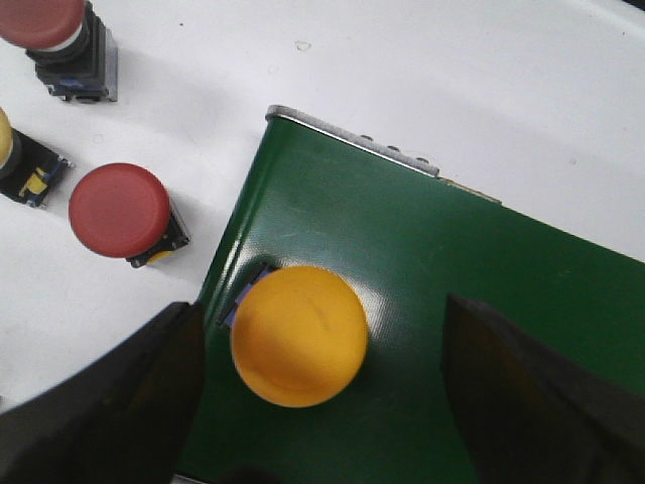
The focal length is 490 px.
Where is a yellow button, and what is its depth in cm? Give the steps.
Pixel: (298, 336)
Opposite edges: (299, 265), (299, 407)
Size in pixels = 407 - 265 = 142 px
Actual size ≈ 3.8 cm
Depth = focal length · actual size / size in pixels = 490 · 3.8 / 142 = 13.1 cm
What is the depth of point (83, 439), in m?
0.07
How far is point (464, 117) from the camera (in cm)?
30.4
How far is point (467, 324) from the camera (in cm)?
11.0
